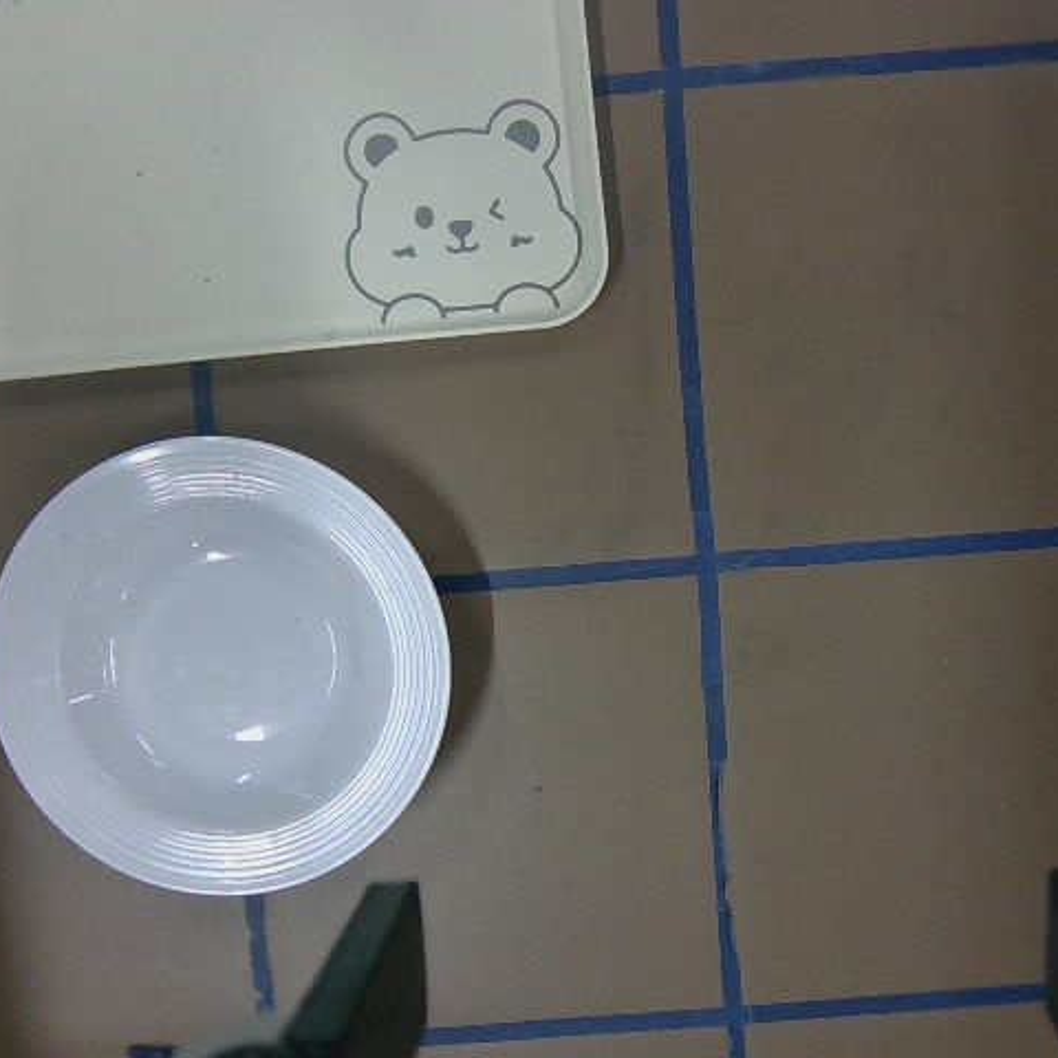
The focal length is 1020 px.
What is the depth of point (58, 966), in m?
0.533
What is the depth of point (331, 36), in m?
0.494
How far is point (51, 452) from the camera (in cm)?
51.0
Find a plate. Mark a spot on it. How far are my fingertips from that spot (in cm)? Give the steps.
Where the fingertips would meet: pixel (730, 905), depth ≈ 16.0 cm
Plate: pixel (221, 693), depth ≈ 51.6 cm
Ahead = object depth - fingertip depth = 51.6 - 16.0 = 35.6 cm
Right of the fingertips ≈ -23.4 cm
Down from the fingertips ≈ 2.7 cm
Straight-line distance = √(ahead² + right² + down²) = √(35.6² + (-23.4)² + 2.7²) = 42.7 cm
